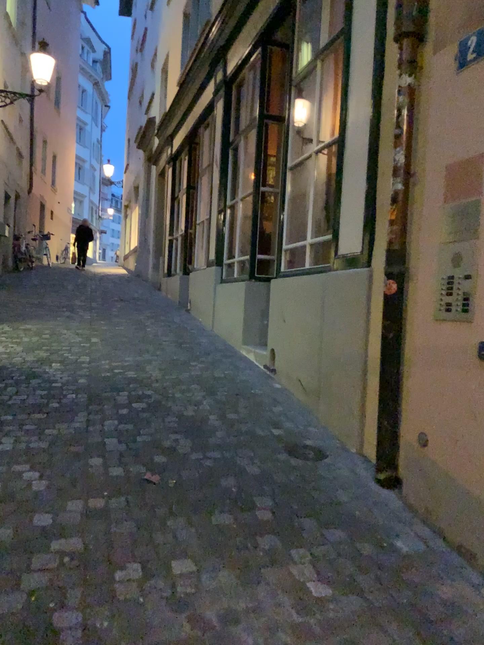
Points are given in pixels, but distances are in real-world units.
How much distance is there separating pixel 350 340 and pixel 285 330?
1.20 meters

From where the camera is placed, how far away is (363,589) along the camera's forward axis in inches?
79.5

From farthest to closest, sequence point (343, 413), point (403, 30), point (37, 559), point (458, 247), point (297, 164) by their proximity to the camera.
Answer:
point (297, 164) > point (343, 413) > point (403, 30) > point (458, 247) > point (37, 559)

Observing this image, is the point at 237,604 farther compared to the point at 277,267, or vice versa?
the point at 277,267

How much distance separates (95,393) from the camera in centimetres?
404

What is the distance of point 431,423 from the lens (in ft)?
8.42

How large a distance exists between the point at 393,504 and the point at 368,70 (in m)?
2.61

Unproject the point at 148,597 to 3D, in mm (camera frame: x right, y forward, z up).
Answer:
(-323, 1867, -986)

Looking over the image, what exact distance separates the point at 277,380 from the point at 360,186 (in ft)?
6.17

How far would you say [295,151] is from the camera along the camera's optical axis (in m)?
4.84

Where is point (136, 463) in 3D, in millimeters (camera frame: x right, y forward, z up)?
(-571, 2904, -807)

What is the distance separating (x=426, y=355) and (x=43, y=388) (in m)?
2.84

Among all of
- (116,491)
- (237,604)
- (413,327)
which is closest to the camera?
(237,604)

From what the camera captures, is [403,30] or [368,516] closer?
[368,516]

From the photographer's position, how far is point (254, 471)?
2.92 m

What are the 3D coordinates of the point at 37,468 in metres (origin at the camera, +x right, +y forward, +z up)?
(-1.05, 2.76, -0.79)

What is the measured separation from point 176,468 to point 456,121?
223 cm

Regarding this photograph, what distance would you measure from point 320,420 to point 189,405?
94cm

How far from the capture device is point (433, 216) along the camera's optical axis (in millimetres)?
2615

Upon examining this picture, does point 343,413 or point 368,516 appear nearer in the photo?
point 368,516

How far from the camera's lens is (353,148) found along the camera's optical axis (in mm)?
3605

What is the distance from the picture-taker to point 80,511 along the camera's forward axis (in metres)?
2.37

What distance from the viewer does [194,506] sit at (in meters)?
2.50
